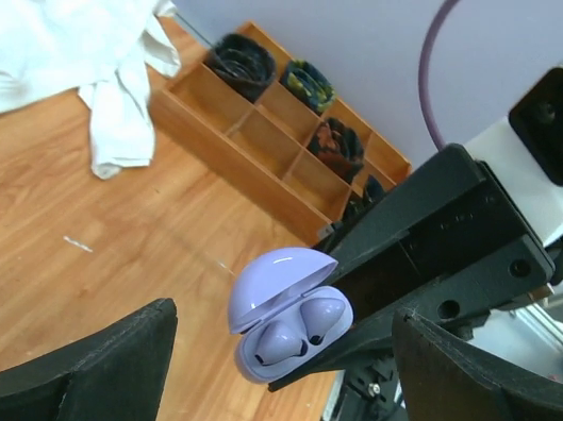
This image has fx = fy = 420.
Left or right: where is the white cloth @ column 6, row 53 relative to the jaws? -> left
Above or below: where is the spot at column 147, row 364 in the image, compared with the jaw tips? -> below
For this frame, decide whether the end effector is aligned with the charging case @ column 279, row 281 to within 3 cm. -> yes
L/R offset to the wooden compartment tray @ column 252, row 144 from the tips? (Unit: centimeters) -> left 4.8 cm
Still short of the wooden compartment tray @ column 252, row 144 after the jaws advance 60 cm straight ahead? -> no
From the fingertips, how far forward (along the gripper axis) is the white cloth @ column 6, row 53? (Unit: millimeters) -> 301 mm
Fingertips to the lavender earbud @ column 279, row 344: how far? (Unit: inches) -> 0.5 in
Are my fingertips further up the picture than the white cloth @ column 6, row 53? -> no
